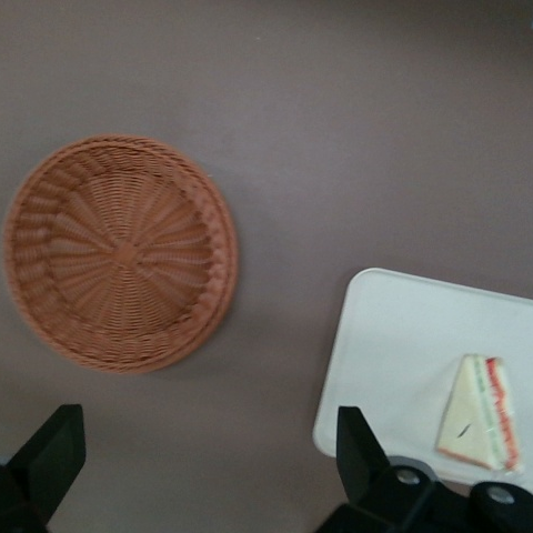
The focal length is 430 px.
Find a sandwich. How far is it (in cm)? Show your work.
Position in the image: (479, 412)
Endpoints: (476, 464), (499, 359)
Span in pixels = √((499 − 476)² + (464 − 359)²) = 107 px
Physical span ≈ 15.0 cm
Distance = focal length × physical span ÷ span in pixels = 430 × 15.0 ÷ 107 = 60.3 cm
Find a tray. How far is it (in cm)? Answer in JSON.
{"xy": [410, 355], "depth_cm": 58.0}
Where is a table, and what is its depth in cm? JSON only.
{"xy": [332, 133], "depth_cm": 55.4}
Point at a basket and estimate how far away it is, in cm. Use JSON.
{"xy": [119, 251], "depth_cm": 56.6}
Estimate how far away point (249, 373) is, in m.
0.591
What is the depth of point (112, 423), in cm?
60.7
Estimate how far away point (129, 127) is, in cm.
56.1
